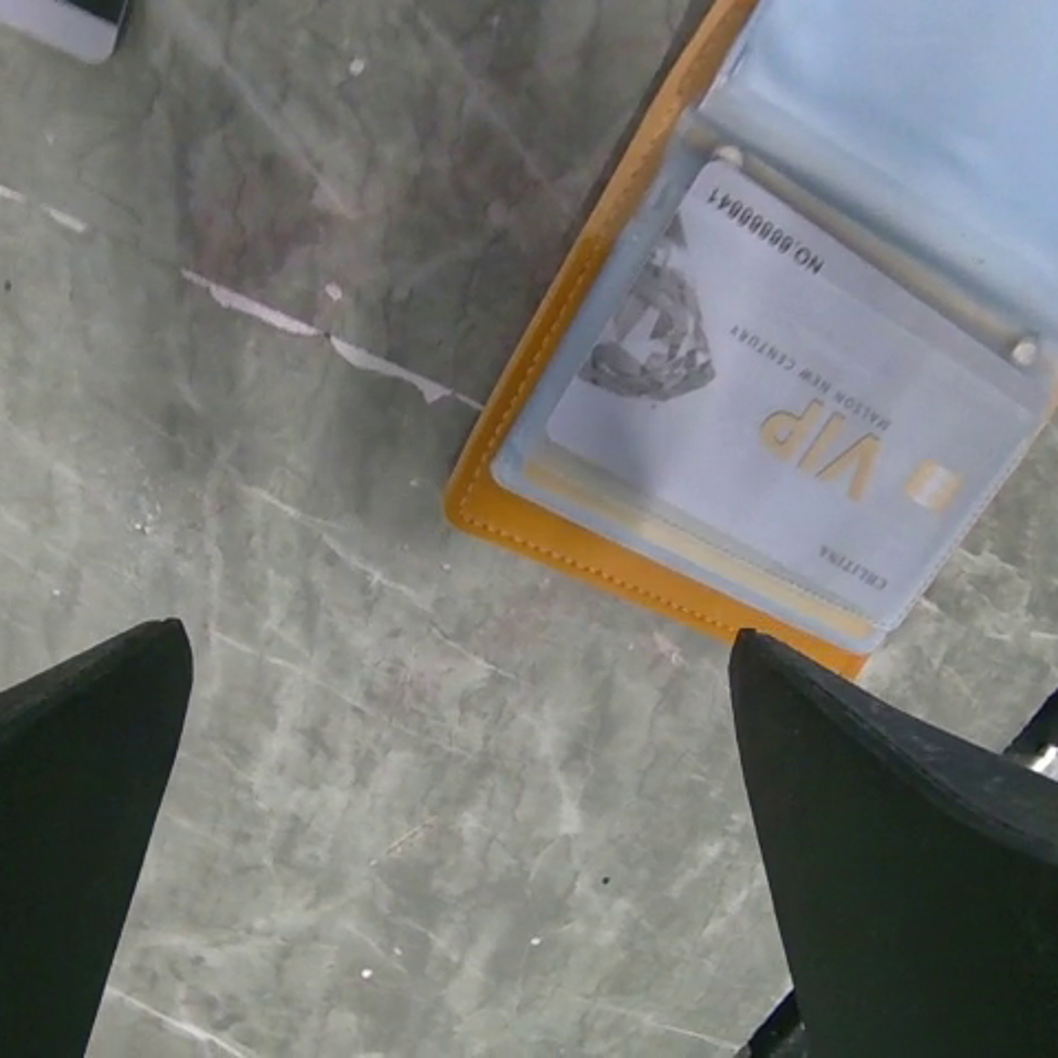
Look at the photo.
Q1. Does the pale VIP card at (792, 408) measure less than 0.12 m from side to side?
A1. yes

